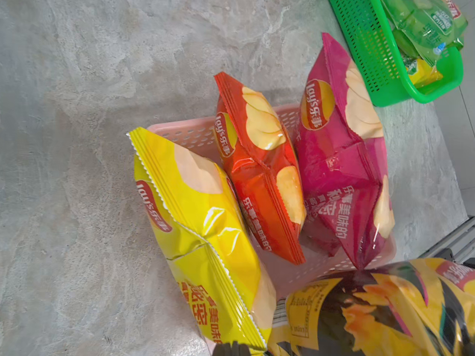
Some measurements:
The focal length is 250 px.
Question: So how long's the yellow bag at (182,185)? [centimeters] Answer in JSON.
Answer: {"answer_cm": 15.2}

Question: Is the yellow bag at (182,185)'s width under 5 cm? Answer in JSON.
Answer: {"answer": false}

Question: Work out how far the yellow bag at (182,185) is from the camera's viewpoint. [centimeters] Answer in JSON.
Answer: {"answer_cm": 16.4}

